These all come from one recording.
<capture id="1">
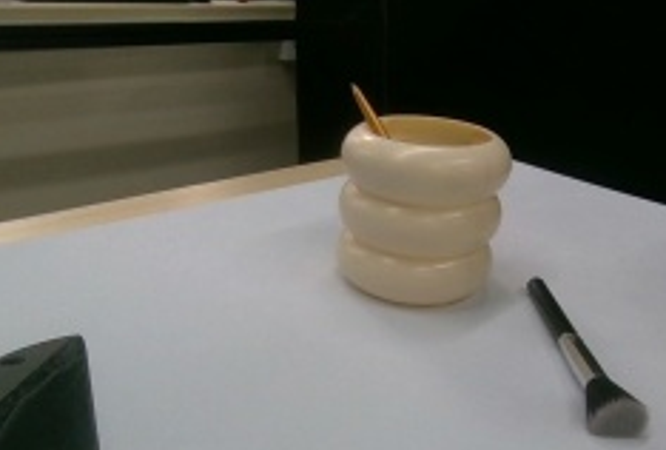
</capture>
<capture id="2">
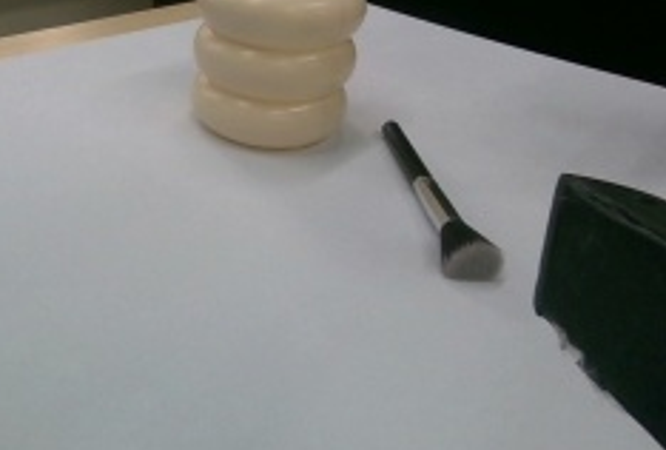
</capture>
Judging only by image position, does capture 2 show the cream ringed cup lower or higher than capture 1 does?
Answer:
Higher.
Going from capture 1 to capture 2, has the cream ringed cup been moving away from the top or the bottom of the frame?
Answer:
The bottom.
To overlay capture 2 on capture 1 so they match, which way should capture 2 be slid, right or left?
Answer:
Right.
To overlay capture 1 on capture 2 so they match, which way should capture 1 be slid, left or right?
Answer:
Left.
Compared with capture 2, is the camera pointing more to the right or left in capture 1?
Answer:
Left.
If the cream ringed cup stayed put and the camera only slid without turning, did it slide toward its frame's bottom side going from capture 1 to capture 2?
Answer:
Yes.
